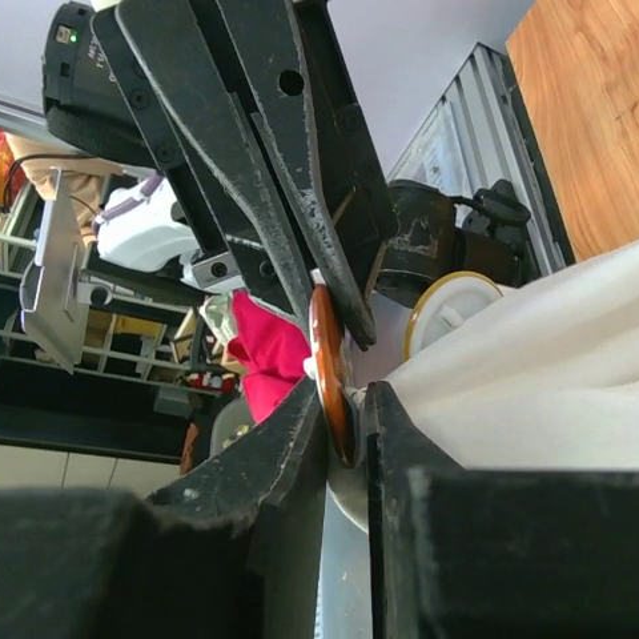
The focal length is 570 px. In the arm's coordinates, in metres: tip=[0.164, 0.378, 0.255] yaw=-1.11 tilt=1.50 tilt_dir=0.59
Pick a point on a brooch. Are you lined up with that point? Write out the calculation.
Brooch: at (330, 361)
Going straight down, the gripper lands at: (456, 408)
Gap right in the image ≈ 0.019 m (measured parallel to the ground, though from here the point appears left of the landing spot)
Gap up in the image ≈ -0.005 m (measured parallel to the ground, though from here the point appears above the landing spot)
Image right, in the arm's axes = (cos(yaw), sin(yaw)) = (cos(-1.11), sin(-1.11)) = (0.445, -0.896)
Image up, in the arm's axes = (-sin(yaw), cos(yaw)) = (0.896, 0.445)
Move = gap right * image right + gap up * image up = 0.019 * (0.445, -0.896) + (-0.005) * (0.896, 0.445) = (0.004, -0.019) m
New position = tip + move = (0.164, 0.378) + (0.004, -0.019) = (0.168, 0.359) m
Distance to move = sqrt(0.004^2 + (-0.019)^2) = 0.019 m
Lined up (within 0.02 m)? 0.019 < 0.02, so yes
